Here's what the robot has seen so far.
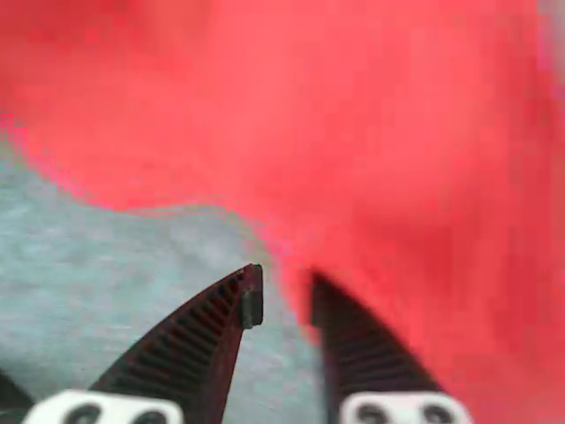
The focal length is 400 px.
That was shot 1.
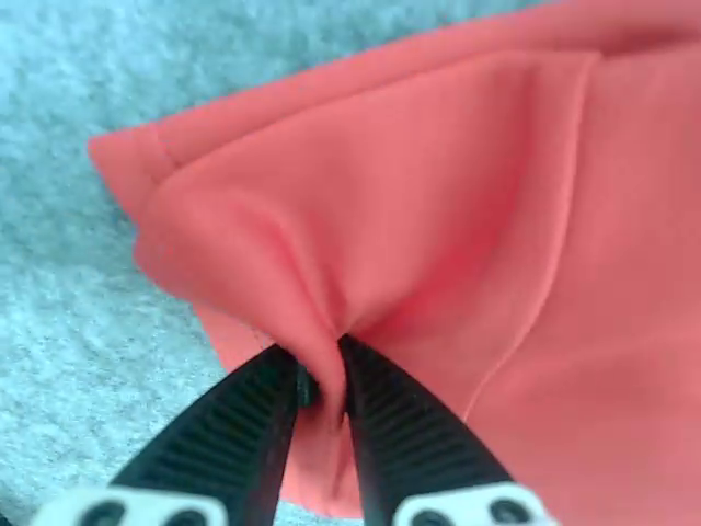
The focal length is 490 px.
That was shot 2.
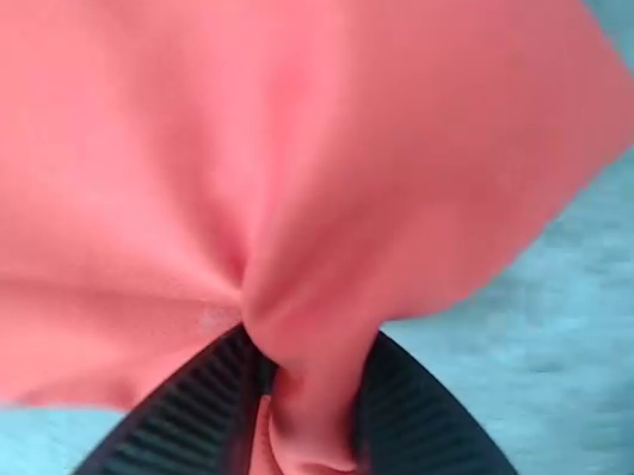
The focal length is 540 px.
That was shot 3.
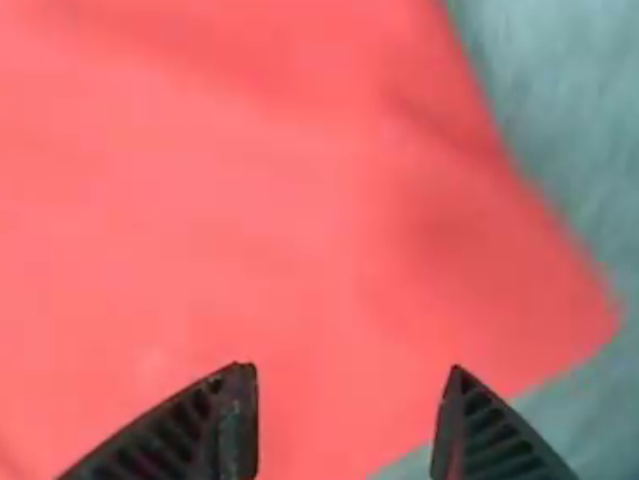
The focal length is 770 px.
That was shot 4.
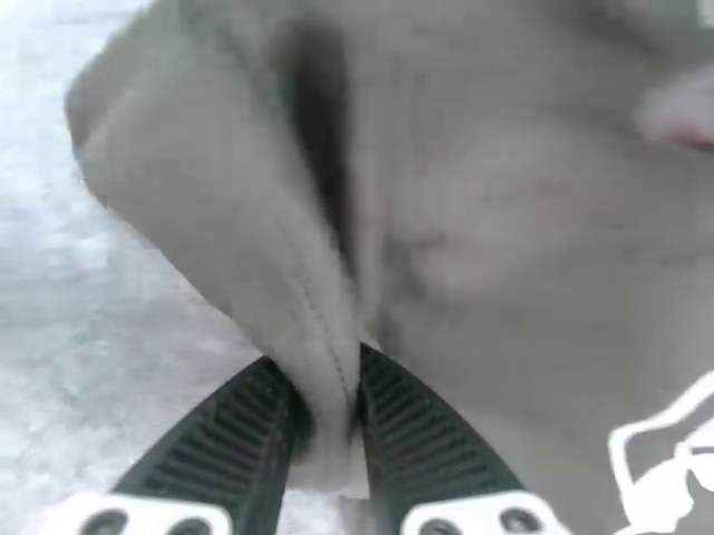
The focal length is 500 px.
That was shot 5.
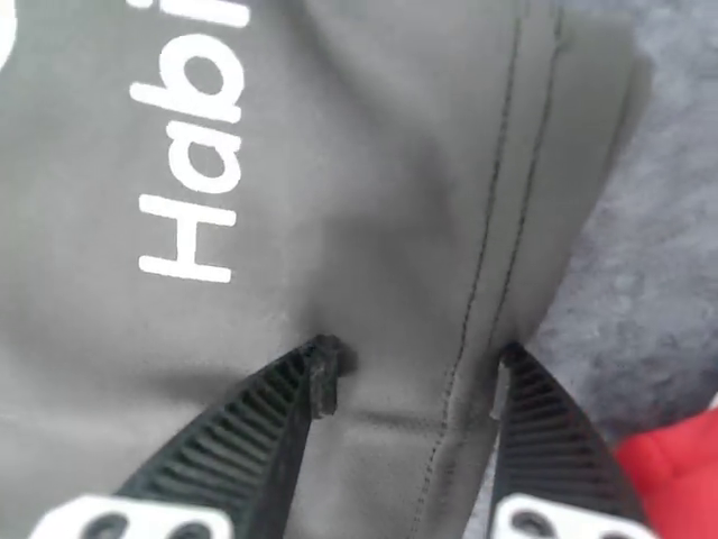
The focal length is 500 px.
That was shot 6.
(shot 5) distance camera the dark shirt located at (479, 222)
about 13.1 cm
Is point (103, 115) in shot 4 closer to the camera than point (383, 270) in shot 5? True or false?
false
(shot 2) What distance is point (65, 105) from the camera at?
about 9.2 cm
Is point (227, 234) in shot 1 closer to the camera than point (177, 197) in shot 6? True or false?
false
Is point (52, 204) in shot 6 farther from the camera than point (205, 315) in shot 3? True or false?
false
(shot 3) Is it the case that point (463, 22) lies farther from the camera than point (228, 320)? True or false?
false
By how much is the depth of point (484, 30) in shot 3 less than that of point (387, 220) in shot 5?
2.9 cm
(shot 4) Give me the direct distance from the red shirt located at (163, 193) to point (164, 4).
about 4.7 cm
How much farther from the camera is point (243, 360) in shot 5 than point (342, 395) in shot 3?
4.5 cm
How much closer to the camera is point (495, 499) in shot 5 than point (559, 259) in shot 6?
4.1 cm
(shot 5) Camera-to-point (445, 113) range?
about 11.8 cm
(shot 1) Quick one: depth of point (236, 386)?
about 22.1 cm
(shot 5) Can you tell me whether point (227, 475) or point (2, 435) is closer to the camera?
point (227, 475)
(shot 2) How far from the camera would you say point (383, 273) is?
about 10.4 cm
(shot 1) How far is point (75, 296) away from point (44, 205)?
about 4.8 cm
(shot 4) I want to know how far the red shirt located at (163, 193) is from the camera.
about 19.9 cm
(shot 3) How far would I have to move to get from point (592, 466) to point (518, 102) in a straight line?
about 16.5 cm
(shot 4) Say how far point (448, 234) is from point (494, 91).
about 3.9 cm
